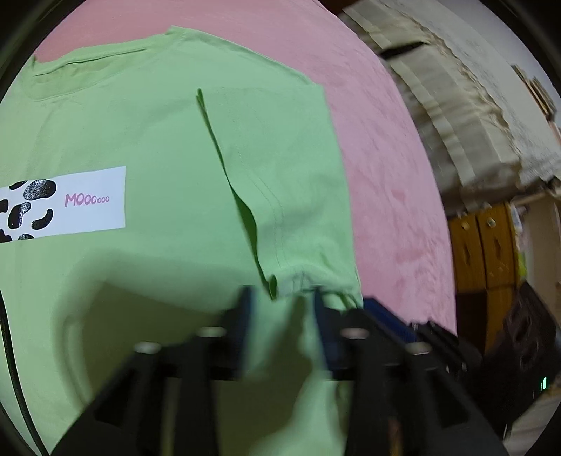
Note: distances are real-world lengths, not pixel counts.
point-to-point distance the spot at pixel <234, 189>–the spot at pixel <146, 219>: 2.2 in.
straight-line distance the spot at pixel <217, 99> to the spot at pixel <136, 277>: 5.3 in.
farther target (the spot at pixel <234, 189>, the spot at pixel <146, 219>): The spot at pixel <234, 189>.
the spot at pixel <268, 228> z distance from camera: 5.1 in.
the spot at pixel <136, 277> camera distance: 3.8 in.
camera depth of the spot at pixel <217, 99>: 5.2 in.
